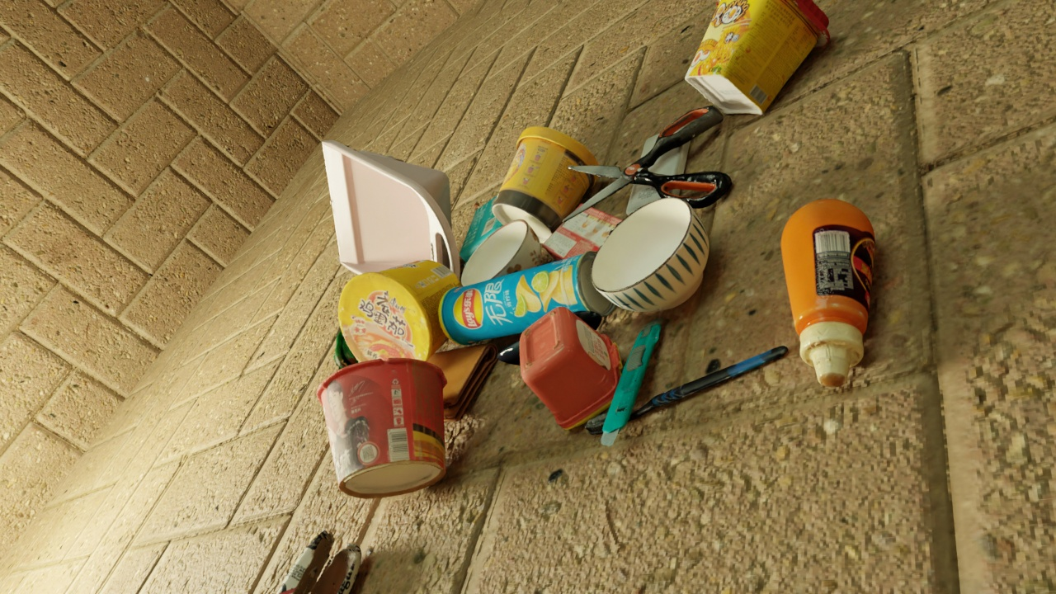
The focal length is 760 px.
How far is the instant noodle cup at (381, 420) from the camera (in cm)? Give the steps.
Edges: (381, 359), (381, 497)
True size parallel to the image plane ≈ 14.4 cm
Size in the image = 497 - 359 = 138 px
Distance from the camera = focal length × true size / size in the image = 760 × 14.4 / 138 = 79.3 cm
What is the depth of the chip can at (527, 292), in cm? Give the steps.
Edges: (441, 326), (592, 285)
True size parallel to the image plane ≈ 17.4 cm
Size in the image = √((592 - 441)² + (326 - 285)²) = 156 px
Distance from the camera = focal length × true size / size in the image = 760 × 17.4 / 156 = 84.8 cm
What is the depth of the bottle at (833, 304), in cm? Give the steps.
Edges: (828, 198), (828, 387)
True size parallel to the image plane ≈ 13.7 cm
Size in the image = 387 - 198 = 189 px
Distance from the camera = focal length × true size / size in the image = 760 × 13.7 / 189 = 55.1 cm
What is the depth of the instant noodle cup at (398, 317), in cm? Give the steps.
Edges: (345, 285), (458, 285)
True size parallel to the image plane ≈ 14.3 cm
Size in the image = 458 - 345 = 113 px
Distance from the camera = focal length × true size / size in the image = 760 × 14.3 / 113 = 96.2 cm
